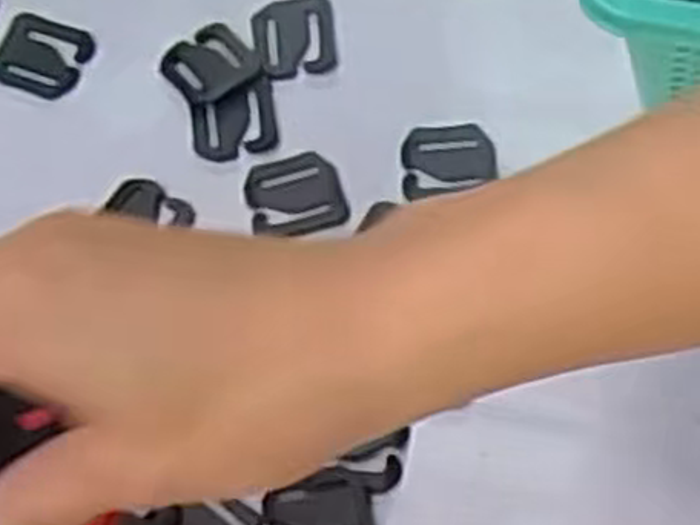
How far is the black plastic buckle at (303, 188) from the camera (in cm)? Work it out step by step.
Opposite edges: (249, 208), (341, 182)
Real size ≈ 3.9 cm
Apparent size = √((341 - 249)² + (208 - 182)²) = 96 px
Focal length ≈ 1180 px
Distance = focal length · real size / apparent size = 1180 · 3.9 / 96 = 47.9 cm
